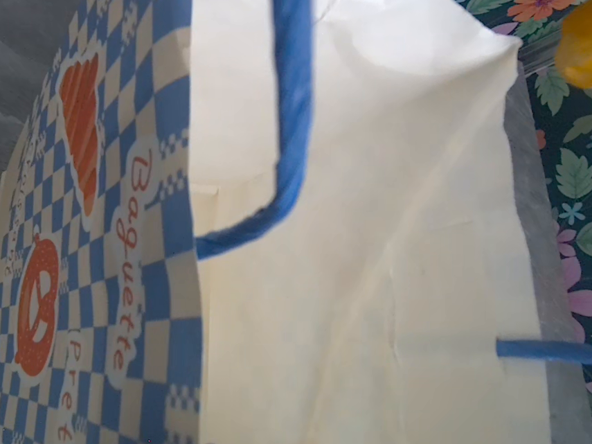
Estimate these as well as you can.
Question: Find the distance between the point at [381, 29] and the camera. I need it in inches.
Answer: Estimated at 7.0 inches.

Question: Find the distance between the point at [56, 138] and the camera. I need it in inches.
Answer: Estimated at 6.1 inches.

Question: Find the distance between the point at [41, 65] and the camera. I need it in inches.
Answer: Estimated at 13.4 inches.

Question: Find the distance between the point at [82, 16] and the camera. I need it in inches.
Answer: Estimated at 5.8 inches.

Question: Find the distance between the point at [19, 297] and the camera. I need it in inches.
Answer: Estimated at 6.7 inches.

